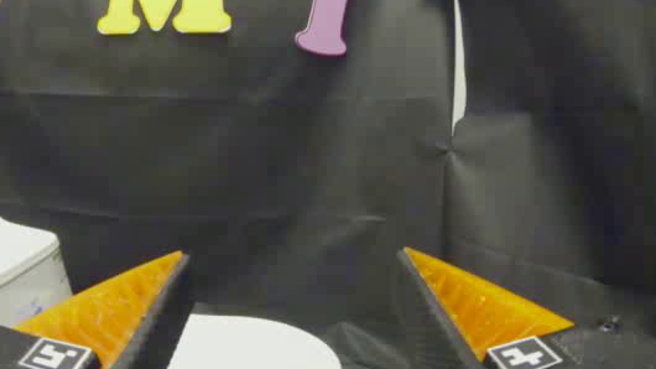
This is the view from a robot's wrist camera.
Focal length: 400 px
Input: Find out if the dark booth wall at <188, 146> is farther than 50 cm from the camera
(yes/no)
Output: Yes.
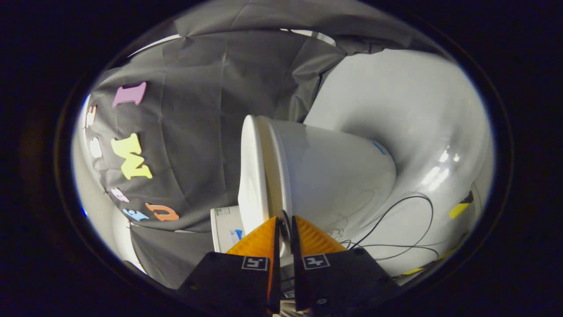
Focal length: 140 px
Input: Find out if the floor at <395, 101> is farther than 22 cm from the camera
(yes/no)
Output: Yes.
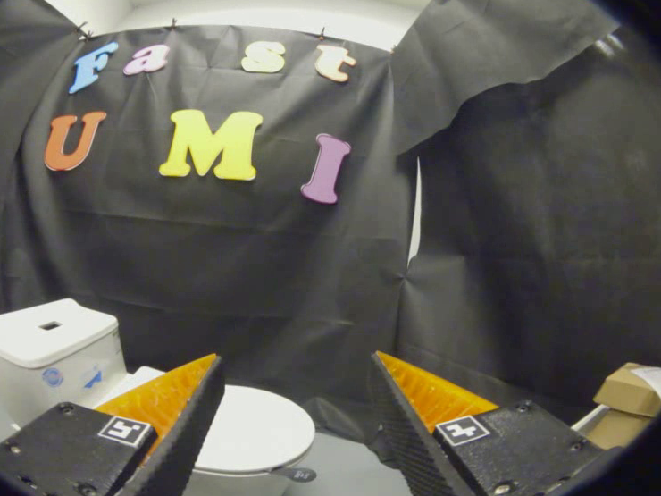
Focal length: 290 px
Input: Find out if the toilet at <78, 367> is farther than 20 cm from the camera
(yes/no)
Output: Yes.
